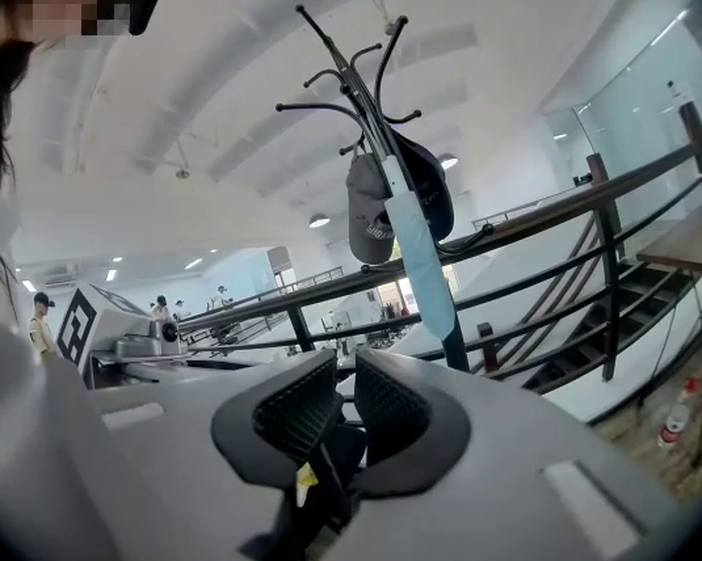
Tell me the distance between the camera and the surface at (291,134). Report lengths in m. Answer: Maybe 2.93 metres.
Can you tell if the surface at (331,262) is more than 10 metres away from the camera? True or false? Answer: false
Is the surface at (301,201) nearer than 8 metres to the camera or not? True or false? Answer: true
